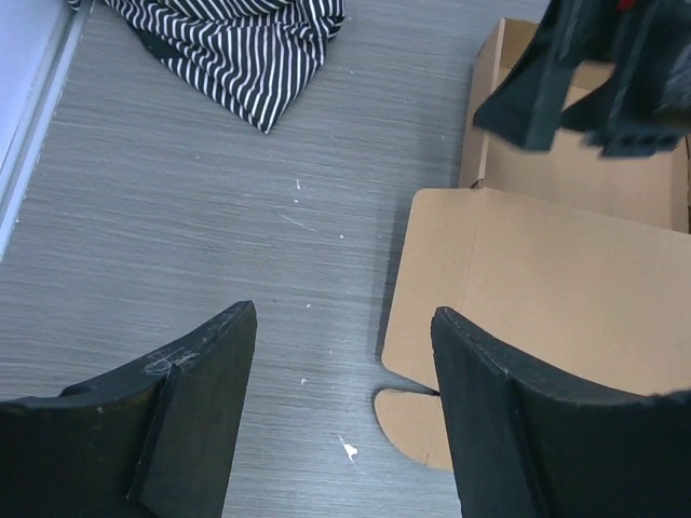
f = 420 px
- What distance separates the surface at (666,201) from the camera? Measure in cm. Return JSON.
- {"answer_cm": 45.0}
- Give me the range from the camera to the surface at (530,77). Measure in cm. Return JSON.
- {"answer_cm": 25.6}
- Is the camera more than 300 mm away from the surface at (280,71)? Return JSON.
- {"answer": true}
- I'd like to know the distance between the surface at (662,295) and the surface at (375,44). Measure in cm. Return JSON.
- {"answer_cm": 37.7}
